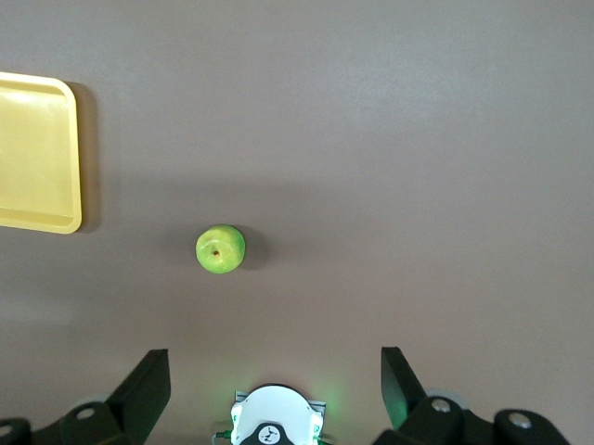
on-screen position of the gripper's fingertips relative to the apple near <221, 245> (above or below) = below
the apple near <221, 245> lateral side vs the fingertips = left
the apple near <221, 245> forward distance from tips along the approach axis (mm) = 420
